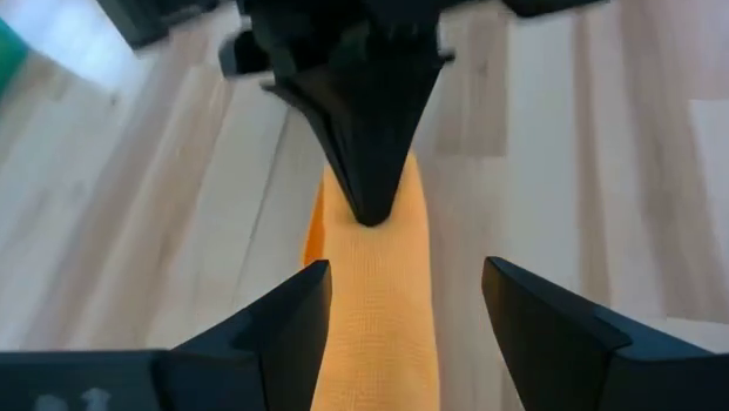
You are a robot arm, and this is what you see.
estimated depth of the surface at (x=392, y=201) (mm) = 176
the surface at (x=645, y=244) z-depth (mm) = 169
lens-to-surface at (x=34, y=164) distance (mm) = 283
the surface at (x=306, y=358) depth estimate (mm) = 81
the surface at (x=645, y=244) to the surface at (x=392, y=201) straight line (mm) = 116
the surface at (x=568, y=180) vs the surface at (x=304, y=396) depth delta (mm) = 108
the surface at (x=207, y=115) depth estimate (mm) = 264
